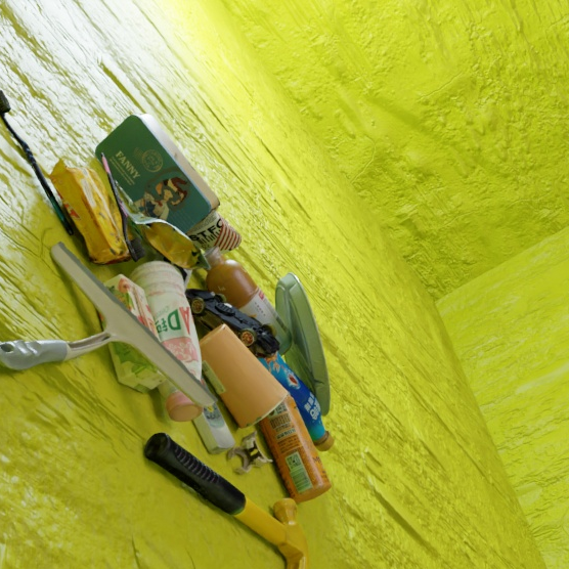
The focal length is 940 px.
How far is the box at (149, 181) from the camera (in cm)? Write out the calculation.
Opposite edges: (116, 127), (194, 226)
True span ~ 17.3 cm
Span in the image = sqrt((194 - 116)**2 + (226 - 127)**2) = 126 px
Depth = focal length * true span / span in the image = 940 * 17.3 / 126 = 129.1 cm
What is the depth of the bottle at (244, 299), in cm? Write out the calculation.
Opposite edges: (207, 251), (289, 346)
True span ~ 18.7 cm
Span in the image = sqrt((289 - 207)**2 + (346 - 251)**2) = 125 px
Depth = focal length * true span / span in the image = 940 * 18.7 / 125 = 140.6 cm
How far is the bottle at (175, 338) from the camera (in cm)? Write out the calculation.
Opposite edges: (153, 260), (194, 418)
True span ~ 18.7 cm
Span in the image = sqrt((194 - 153)**2 + (418 - 260)**2) = 163 px
Depth = focal length * true span / span in the image = 940 * 18.7 / 163 = 107.8 cm
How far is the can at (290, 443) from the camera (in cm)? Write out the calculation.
Opposite edges: (274, 408), (313, 498)
True span ~ 13.4 cm
Span in the image = sqrt((313 - 274)**2 + (498 - 408)**2) = 98 px
Depth = focal length * true span / span in the image = 940 * 13.4 / 98 = 128.5 cm
